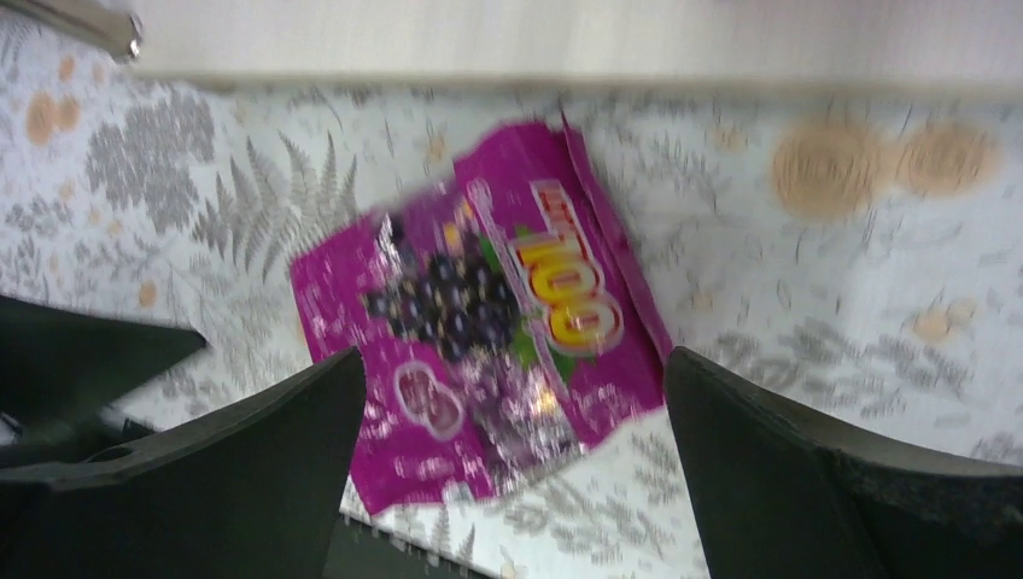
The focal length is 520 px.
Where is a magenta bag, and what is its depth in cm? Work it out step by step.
Position in the image: (480, 288)
Opposite edges: (415, 195), (542, 473)
Apparent span = sqrt((542 - 415)**2 + (473 - 195)**2) = 306 px
True span ~ 13.4 cm
Depth = focal length * true span / apparent span = 520 * 13.4 / 306 = 22.8 cm
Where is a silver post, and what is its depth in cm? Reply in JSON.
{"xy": [107, 29], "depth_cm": 29.1}
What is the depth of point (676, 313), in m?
0.248
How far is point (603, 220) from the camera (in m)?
0.210
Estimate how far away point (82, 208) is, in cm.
43.2
